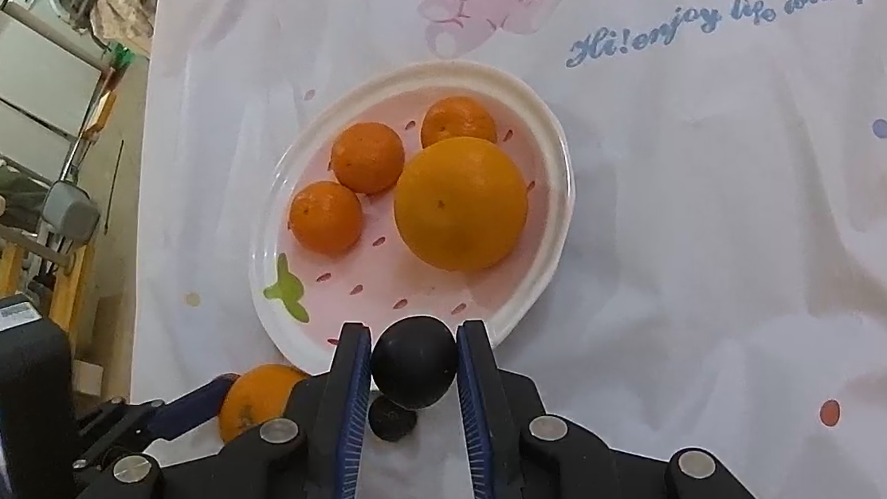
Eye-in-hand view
Question: If this photo were cut into a left photo and a right photo, which one, left or right, would the plate at column 306, row 296 mostly fit into?
(A) right
(B) left
Answer: (B)

Question: If the orange at column 461, row 206 were put where the small dark round fruit at column 417, row 357 is and the small dark round fruit at column 417, row 357 where the orange at column 461, row 206 is, would the small dark round fruit at column 417, row 357 be moving toward the camera?
(A) no
(B) yes
Answer: (A)

Question: Someone ordered these by distance from the lens, farthest first: the orange at column 461, row 206, then the small dark round fruit at column 417, row 357. Is that wrong or correct?
(A) correct
(B) wrong
Answer: (A)

